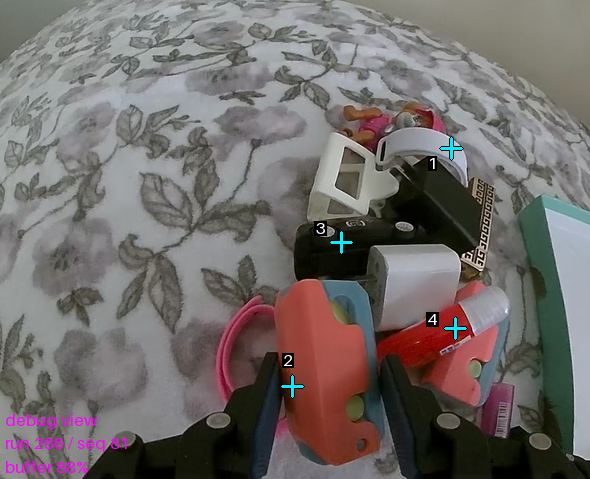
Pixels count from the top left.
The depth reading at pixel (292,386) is 10 centimeters.
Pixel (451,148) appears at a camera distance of 17 centimeters.
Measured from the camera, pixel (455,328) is 13 centimeters away.
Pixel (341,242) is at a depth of 15 centimeters.
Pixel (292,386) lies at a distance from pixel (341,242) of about 8 centimeters.
